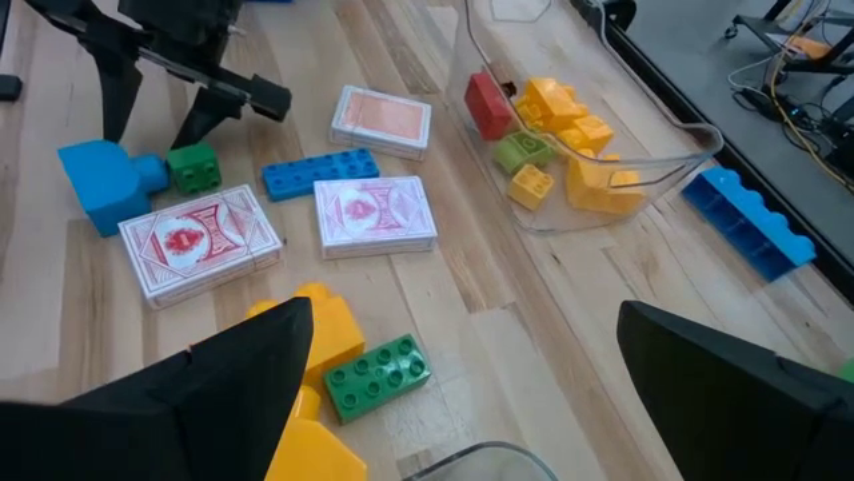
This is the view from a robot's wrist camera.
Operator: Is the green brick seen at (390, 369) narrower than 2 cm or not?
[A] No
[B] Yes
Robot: [A]
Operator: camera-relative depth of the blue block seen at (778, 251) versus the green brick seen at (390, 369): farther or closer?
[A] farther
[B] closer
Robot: [A]
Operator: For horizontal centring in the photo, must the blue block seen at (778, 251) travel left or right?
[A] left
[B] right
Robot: [A]
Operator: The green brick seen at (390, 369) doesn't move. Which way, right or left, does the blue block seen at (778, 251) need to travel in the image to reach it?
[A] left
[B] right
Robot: [A]
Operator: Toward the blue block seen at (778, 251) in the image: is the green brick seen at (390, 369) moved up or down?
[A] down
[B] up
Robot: [B]
